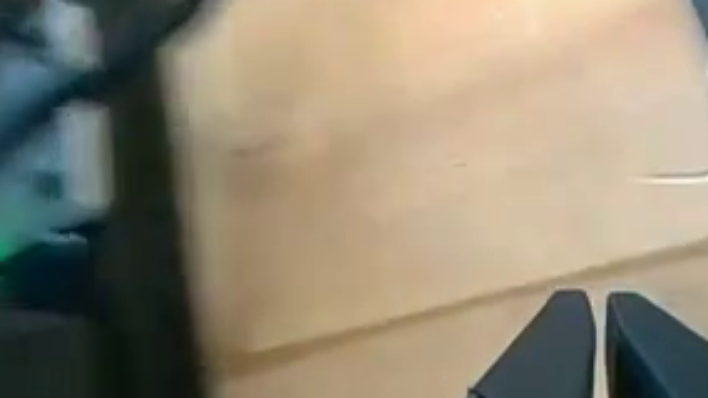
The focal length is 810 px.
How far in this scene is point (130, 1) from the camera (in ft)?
0.617

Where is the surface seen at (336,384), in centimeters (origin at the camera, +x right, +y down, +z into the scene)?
(-0.3, 3.6, 16.1)

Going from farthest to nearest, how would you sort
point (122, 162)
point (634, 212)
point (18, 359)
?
point (122, 162) → point (18, 359) → point (634, 212)

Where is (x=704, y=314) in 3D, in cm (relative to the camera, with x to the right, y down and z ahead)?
(5.4, 1.8, 11.8)

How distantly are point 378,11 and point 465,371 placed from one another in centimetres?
7.2

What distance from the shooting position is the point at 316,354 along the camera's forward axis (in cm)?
16.4

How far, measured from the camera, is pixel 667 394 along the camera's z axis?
0.069m

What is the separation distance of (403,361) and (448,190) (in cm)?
3.3

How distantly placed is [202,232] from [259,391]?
38 millimetres

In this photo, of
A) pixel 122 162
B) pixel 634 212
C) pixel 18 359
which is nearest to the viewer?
pixel 634 212

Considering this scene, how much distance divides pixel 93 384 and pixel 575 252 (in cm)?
9.3

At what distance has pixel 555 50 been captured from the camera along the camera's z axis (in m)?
0.138

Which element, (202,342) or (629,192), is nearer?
(629,192)

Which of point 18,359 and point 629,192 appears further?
point 18,359

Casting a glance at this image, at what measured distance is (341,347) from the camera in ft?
0.528

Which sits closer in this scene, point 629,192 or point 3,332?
point 629,192

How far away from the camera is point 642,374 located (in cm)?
7.5

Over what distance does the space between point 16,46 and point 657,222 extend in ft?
0.447

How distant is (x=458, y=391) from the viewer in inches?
5.68

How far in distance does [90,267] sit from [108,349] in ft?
0.054

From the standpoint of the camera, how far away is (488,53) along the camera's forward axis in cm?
14.6

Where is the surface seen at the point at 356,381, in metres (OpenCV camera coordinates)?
(0.001, 0.035, 0.158)

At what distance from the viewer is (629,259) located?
126mm
